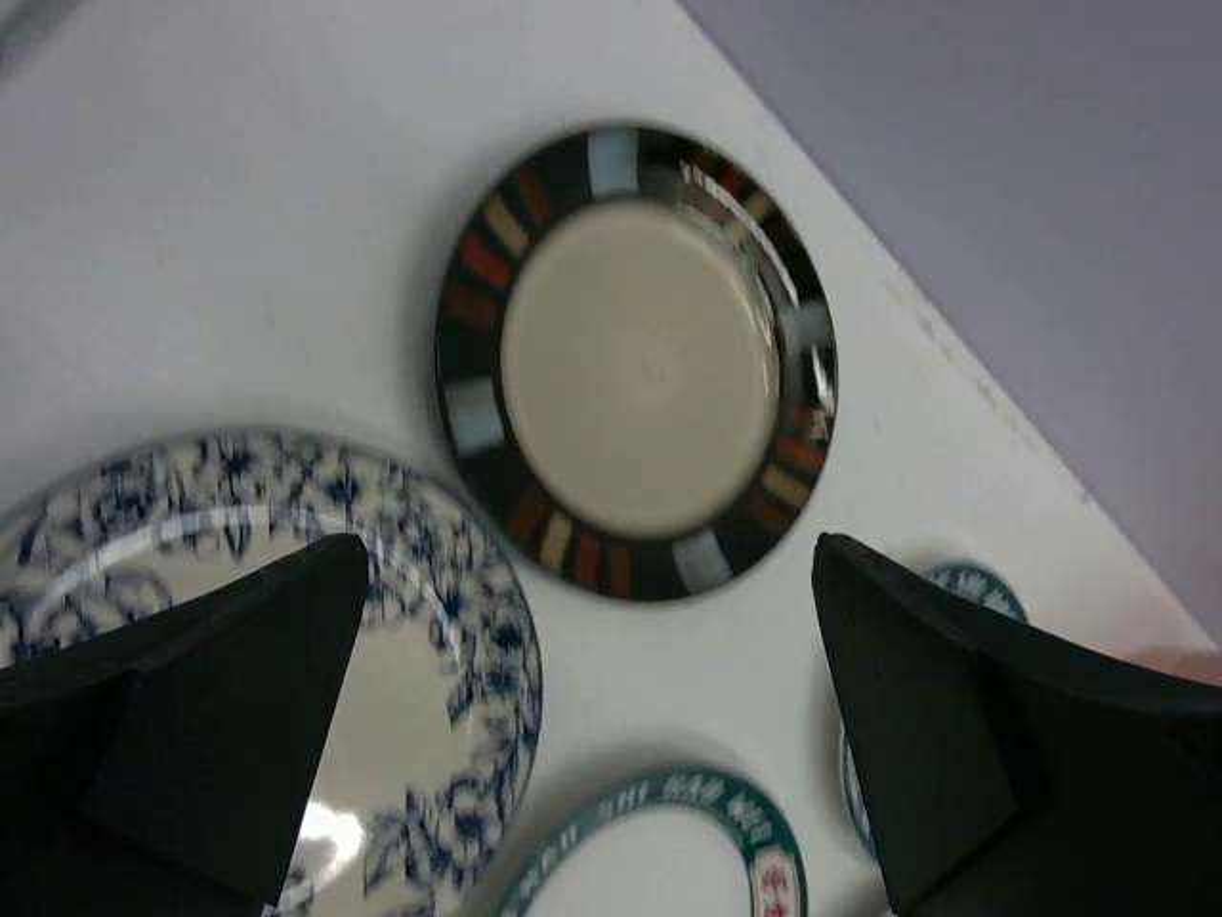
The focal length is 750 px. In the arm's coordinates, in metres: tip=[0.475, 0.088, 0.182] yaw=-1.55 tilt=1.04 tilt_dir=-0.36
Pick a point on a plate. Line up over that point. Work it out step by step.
Plate: pixel (634, 342)
Spot straight below the gripper: (373, 525)
Gap right in the picture ≈ 0.128 m
Gap up in the picture ≈ 0.086 m
Picture right, in the arm's axes = (cos(yaw), sin(yaw)) = (cos(-1.55), sin(-1.55)) = (0.021, -1.000)
Picture up, in the arm's axes = (-sin(yaw), cos(yaw)) = (1.000, 0.021)
Move = gap right * picture right + gap up * picture up = 0.128 * (0.021, -1.000) + 0.086 * (1.000, 0.021) = (0.089, -0.126) m
Target = tip + move = (0.475, 0.088) + (0.089, -0.126) = (0.564, -0.038) m
Distance to move = sqrt(0.089^2 + (-0.126)^2) = 0.154 m
Lined up to begin with (within 0.02 m)? 0.154 >= 0.02, so no
